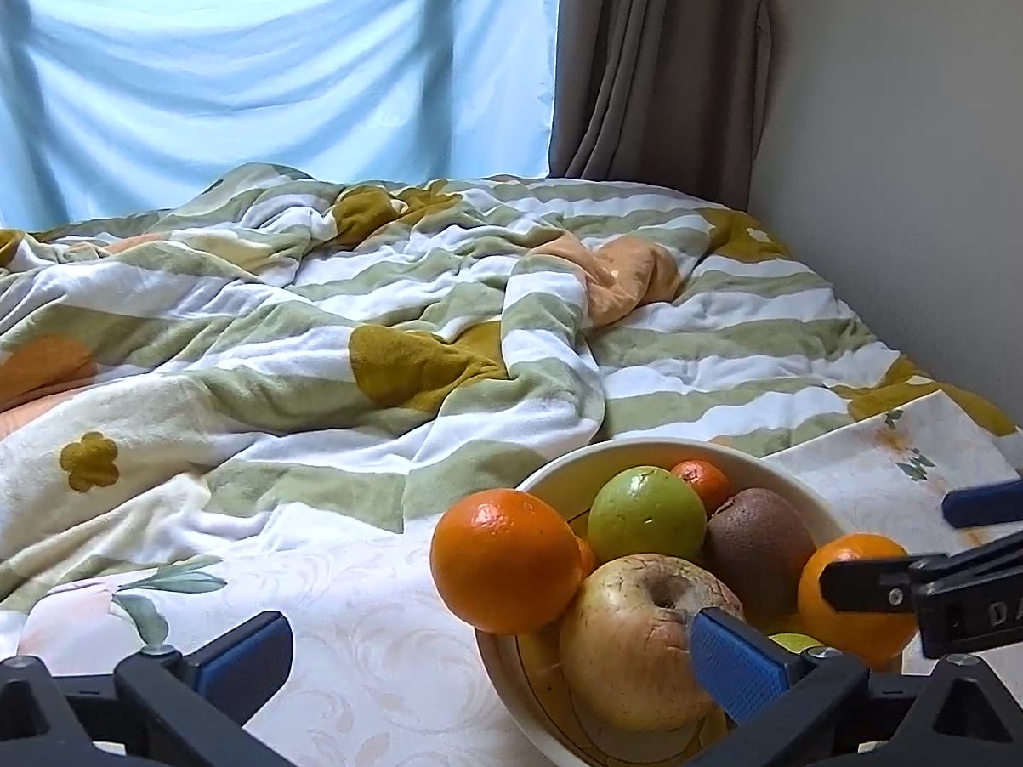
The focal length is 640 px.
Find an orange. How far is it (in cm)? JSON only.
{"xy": [507, 567], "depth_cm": 21.1}
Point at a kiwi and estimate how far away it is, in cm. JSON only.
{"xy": [757, 548], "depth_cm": 26.0}
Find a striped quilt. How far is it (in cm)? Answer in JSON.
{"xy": [285, 360], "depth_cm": 63.2}
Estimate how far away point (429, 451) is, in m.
0.566
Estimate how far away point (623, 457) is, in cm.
31.1
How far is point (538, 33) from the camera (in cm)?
114.5
